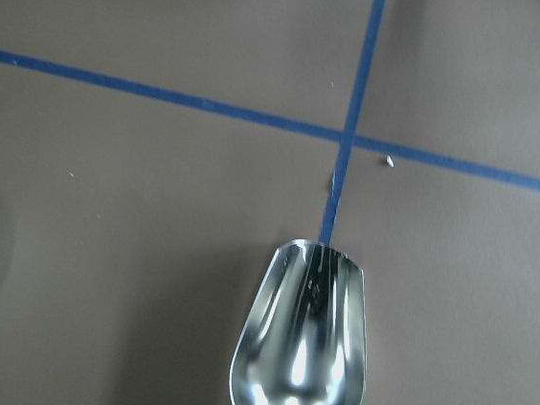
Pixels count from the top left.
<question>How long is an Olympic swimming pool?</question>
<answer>50 metres</answer>
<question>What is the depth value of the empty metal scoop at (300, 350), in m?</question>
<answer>Around 0.328 m.</answer>
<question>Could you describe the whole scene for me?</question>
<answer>The view looks down on a plain grey surface crossed by two blue lines that meet toward the upper right. A shiny, curved metal scoop reaches in from the bottom edge. A few small light specks are scattered on the surface, and part of a dim, unclear shape shows at the left edge.</answer>
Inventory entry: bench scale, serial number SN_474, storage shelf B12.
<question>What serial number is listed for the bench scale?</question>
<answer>SN_474</answer>
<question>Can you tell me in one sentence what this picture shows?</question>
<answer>A shiny metal scoop is seen from above against a grey surface marked with crossing blue lines.</answer>
